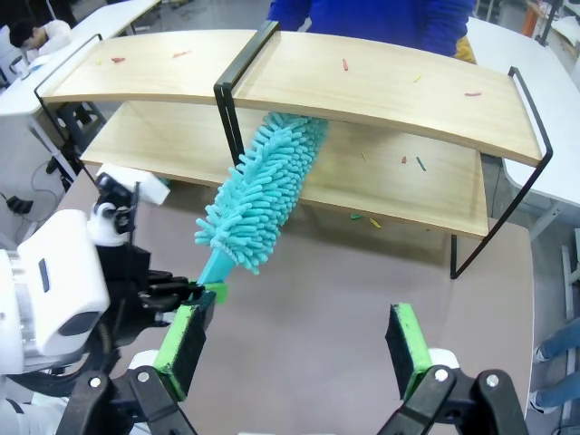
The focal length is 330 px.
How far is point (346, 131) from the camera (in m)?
0.591
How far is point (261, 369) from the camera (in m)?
0.527
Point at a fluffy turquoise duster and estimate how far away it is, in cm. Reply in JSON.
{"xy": [256, 199], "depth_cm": 36.3}
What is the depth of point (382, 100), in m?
0.361
